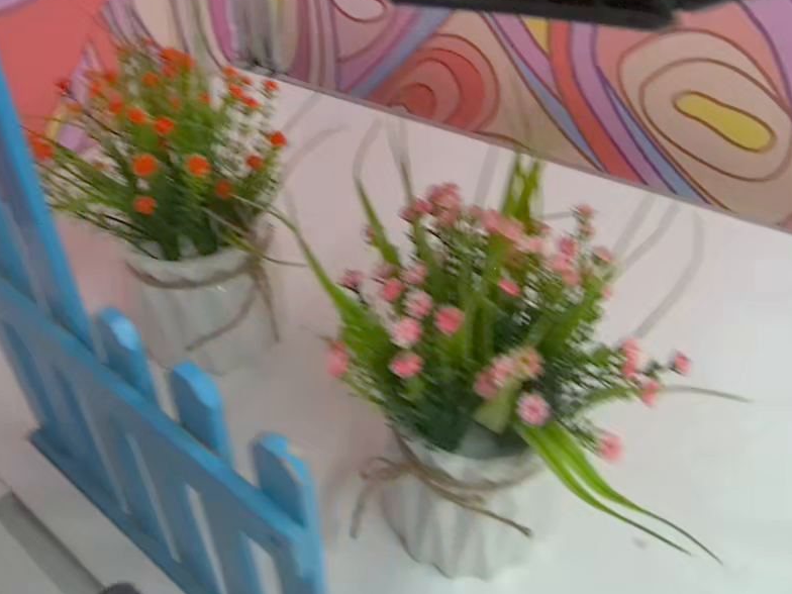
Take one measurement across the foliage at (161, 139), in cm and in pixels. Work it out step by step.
Real size ≈ 10.2 cm
Edge pixels: (128, 243), (190, 55)
Size in pixels = √((190 - 128)² + (243 - 55)²) = 198 px
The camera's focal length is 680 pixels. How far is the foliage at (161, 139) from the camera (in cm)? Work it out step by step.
Distance from the camera = focal length × real size / size in pixels = 680 × 10.2 / 198 = 35.0 cm
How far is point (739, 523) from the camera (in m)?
0.37
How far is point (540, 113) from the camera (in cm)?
70.5
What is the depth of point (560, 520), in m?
0.36
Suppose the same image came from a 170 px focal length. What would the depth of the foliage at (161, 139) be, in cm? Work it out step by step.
Distance from the camera = focal length × real size / size in pixels = 170 × 10.2 / 198 = 8.8 cm
